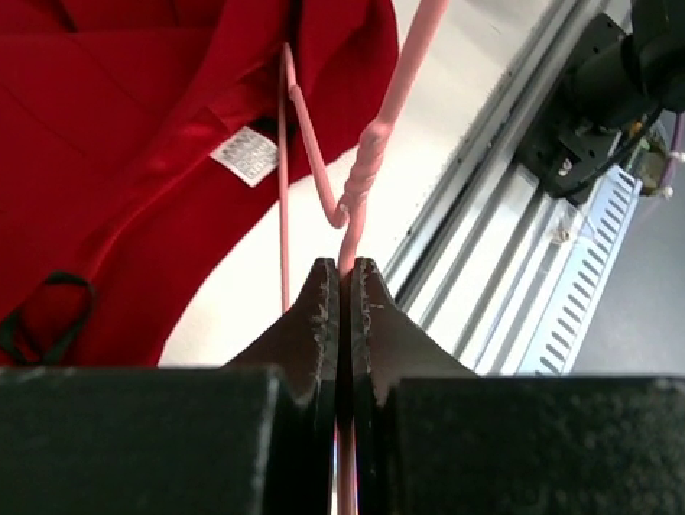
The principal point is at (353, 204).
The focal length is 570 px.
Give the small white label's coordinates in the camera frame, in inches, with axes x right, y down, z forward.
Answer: -2.3, -1.1, 12.5
